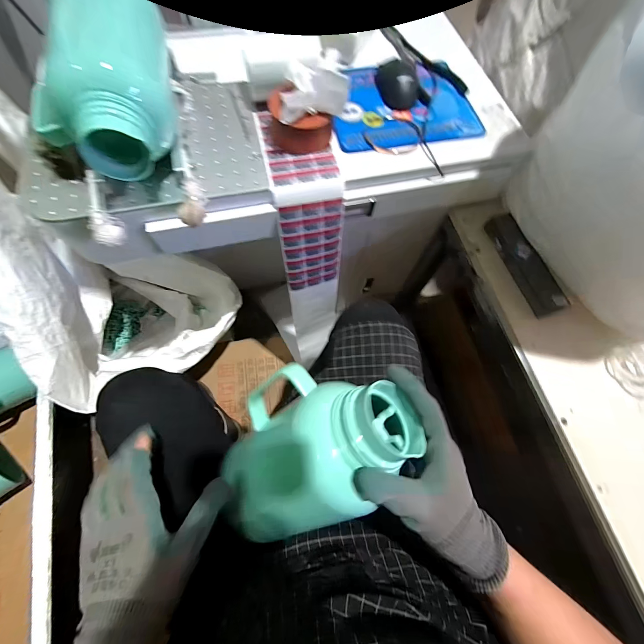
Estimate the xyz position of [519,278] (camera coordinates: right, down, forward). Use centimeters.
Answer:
(36.8, -8.1, 54.1)

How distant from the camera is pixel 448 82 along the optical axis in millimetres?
534

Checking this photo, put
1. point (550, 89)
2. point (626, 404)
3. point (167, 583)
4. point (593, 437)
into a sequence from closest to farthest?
point (167, 583) → point (626, 404) → point (593, 437) → point (550, 89)

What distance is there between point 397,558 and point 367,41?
817mm

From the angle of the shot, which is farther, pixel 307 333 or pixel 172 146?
pixel 307 333

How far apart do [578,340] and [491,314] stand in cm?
15.6

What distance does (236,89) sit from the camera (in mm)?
491

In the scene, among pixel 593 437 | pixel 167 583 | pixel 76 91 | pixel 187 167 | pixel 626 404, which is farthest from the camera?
pixel 593 437

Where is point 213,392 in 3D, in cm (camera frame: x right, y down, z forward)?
(-32.2, 20.9, 86.1)

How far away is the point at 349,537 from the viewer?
1.211 feet

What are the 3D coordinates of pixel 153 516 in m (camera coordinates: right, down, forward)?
(-0.152, 0.175, 0.262)

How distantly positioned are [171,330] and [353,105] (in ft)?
2.562

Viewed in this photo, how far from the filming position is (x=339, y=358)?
437mm

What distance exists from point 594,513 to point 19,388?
3.613ft

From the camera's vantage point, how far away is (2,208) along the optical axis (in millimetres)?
574

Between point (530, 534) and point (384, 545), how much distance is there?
21.30 inches

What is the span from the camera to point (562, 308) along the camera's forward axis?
496 mm

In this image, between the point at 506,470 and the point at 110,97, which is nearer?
the point at 110,97

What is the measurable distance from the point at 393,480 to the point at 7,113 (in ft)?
3.024

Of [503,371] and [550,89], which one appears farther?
[550,89]

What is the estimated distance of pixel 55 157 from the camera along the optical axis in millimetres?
383

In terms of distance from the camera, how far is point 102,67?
1.064 feet

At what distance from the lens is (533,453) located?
557 mm
